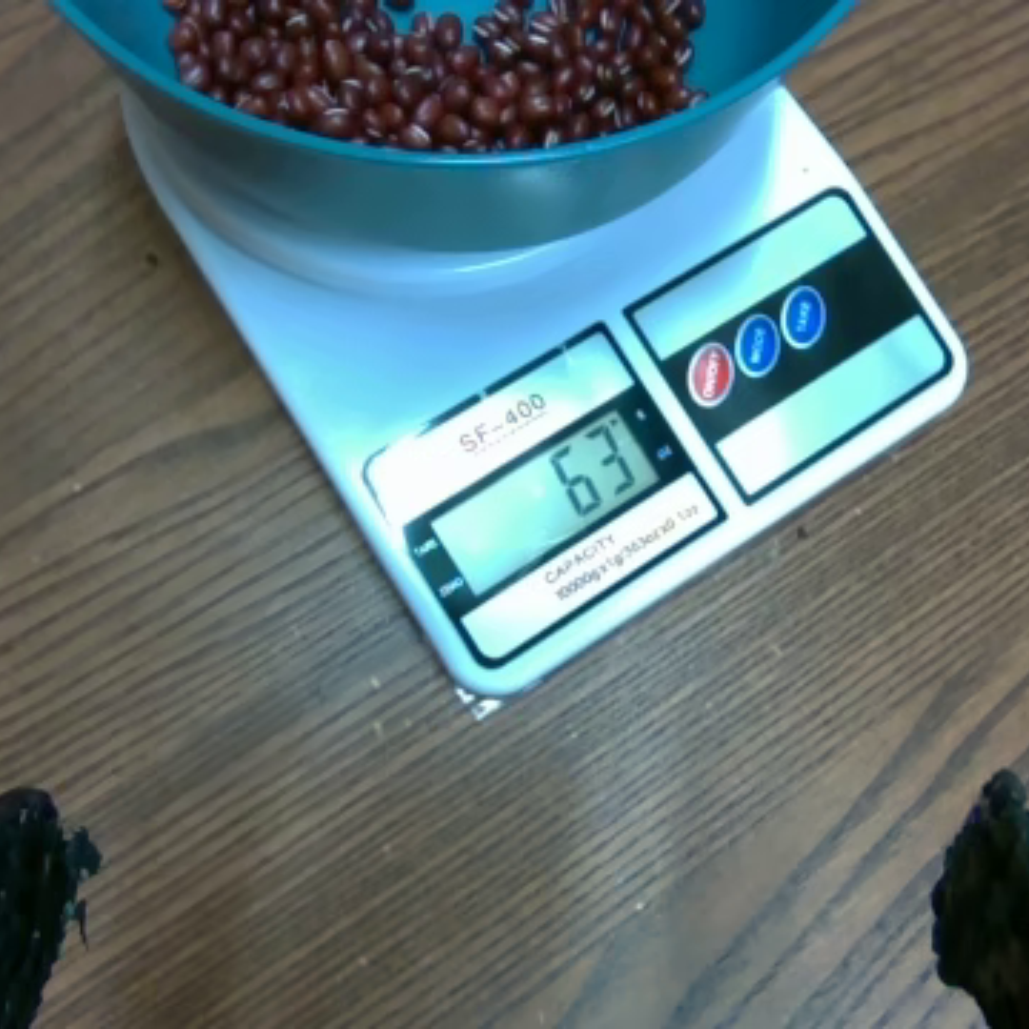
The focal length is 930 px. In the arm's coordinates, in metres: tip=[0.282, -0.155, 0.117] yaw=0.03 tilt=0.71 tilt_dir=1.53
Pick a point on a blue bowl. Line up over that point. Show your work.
Blue bowl: pixel (438, 201)
Where the gripper would land: (490, 796)
Gap right in the image: about -0.012 m
Gap up in the image: about 0.098 m
Image right, in the arm's axes = (cos(yaw), sin(yaw)) = (cos(0.03), sin(0.03)) = (1.000, 0.030)
Image up, in the arm's axes = (-sin(yaw), cos(yaw)) = (-0.030, 1.000)
Move = gap right * image right + gap up * image up = -0.012 * (1.000, 0.030) + 0.098 * (-0.030, 1.000) = (-0.015, 0.098) m
New position = tip + move = (0.282, -0.155) + (-0.015, 0.098) = (0.267, -0.057) m
Length of the move = sqrt((-0.015)^2 + 0.098^2) = 0.099 m
Lined up already (within 0.02 m)? 0.099 >= 0.02, so no
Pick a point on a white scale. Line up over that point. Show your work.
White scale: pixel (575, 401)
Where the gripper would land: (490, 796)
Gap right in the image: about 0.018 m
Gap up in the image: about 0.091 m
Image right, in the arm's axes = (cos(yaw), sin(yaw)) = (cos(0.03), sin(0.03)) = (1.000, 0.030)
Image up, in the arm's axes = (-sin(yaw), cos(yaw)) = (-0.030, 1.000)
Move = gap right * image right + gap up * image up = 0.018 * (1.000, 0.030) + 0.091 * (-0.030, 1.000) = (0.015, 0.092) m
New position = tip + move = (0.282, -0.155) + (0.015, 0.092) = (0.297, -0.063) m
Length of the move = sqrt(0.015^2 + 0.092^2) = 0.093 m
Lined up already (within 0.02 m)? 0.093 >= 0.02, so no
